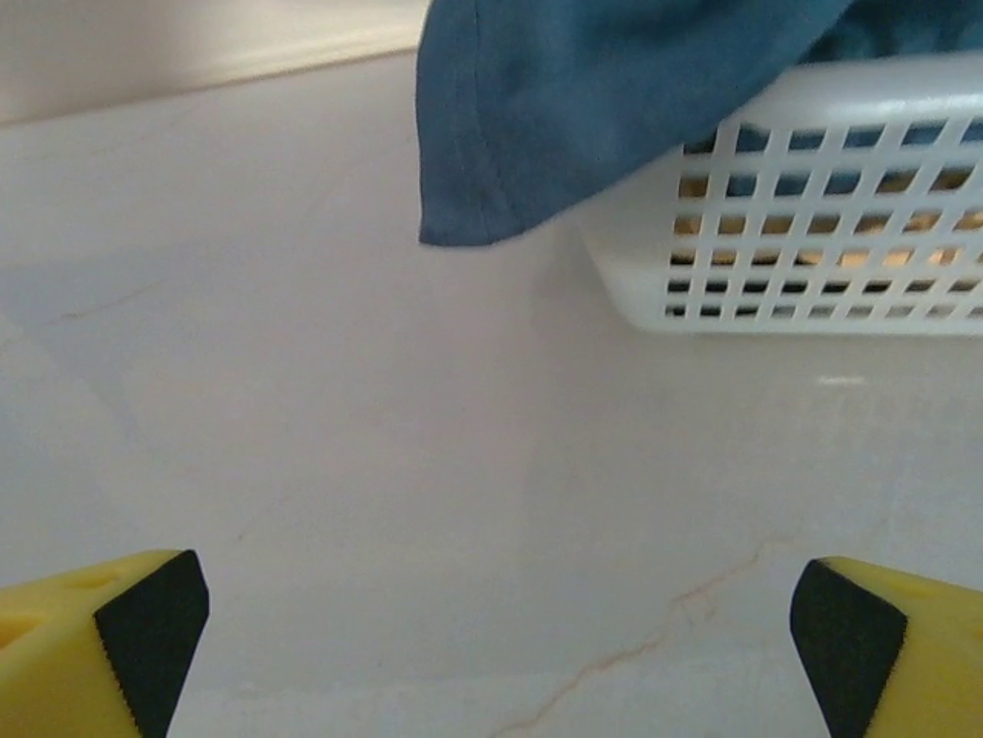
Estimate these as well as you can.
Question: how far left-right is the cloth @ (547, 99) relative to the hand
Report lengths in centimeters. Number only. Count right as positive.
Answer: +0.9

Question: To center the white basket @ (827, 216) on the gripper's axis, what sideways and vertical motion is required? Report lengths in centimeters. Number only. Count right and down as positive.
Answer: +8.0, -4.0

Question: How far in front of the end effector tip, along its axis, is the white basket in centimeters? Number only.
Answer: 7.8

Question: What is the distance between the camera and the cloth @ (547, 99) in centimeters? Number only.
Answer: 10.7

